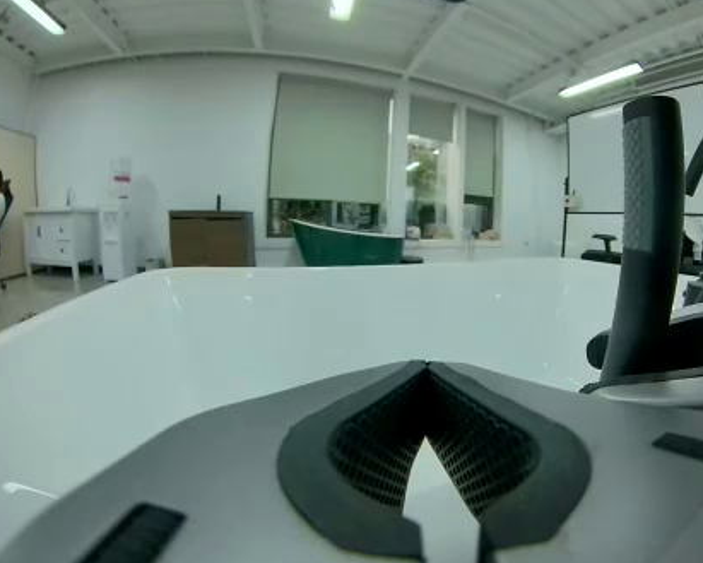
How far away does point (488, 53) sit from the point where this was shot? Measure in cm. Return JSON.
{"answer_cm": 204.9}
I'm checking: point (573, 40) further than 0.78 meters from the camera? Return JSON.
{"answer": true}
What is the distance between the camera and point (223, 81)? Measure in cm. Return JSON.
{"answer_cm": 258.3}
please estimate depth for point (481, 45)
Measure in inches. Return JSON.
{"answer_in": 76.1}
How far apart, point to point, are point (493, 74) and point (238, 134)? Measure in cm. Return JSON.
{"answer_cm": 344.5}
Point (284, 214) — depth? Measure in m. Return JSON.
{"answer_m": 3.208}
